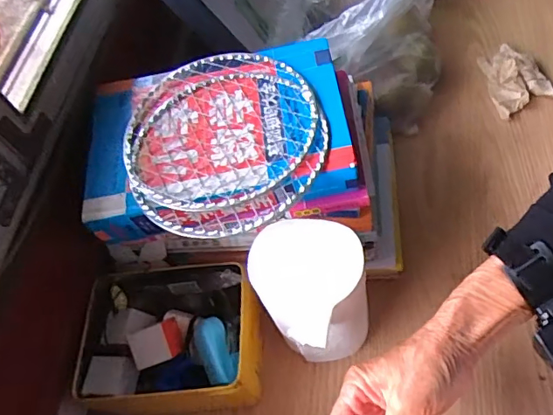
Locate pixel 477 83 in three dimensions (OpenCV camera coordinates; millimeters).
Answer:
(260, -161, 605)

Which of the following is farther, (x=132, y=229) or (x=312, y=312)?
(x=132, y=229)

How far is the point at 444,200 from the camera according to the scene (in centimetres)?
53.2

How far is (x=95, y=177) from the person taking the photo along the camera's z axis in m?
0.475

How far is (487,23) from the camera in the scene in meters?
0.681

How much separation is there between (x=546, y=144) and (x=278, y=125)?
34.2cm

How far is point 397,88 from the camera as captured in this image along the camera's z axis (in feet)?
1.826

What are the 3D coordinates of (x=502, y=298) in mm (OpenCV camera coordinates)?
(161, 65, 335)

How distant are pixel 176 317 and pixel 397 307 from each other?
0.208 metres

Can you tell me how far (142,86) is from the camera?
1.508 ft

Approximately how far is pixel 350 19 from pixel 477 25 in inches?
12.32

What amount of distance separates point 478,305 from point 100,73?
1.489ft

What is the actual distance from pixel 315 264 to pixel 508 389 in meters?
0.219

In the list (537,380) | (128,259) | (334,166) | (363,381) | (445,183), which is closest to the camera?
(363,381)

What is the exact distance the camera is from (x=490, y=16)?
68.1 cm

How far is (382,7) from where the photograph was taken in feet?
1.506

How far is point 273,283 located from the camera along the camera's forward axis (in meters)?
0.375

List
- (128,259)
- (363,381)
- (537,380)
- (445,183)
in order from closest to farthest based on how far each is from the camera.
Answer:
(363,381) < (537,380) < (128,259) < (445,183)

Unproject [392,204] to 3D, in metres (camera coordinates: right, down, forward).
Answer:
(0.120, -0.003, 0.495)

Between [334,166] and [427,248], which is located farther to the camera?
[427,248]

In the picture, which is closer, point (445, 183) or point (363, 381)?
point (363, 381)

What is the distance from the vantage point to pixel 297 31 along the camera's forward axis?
568mm

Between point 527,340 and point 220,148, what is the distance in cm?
32.7
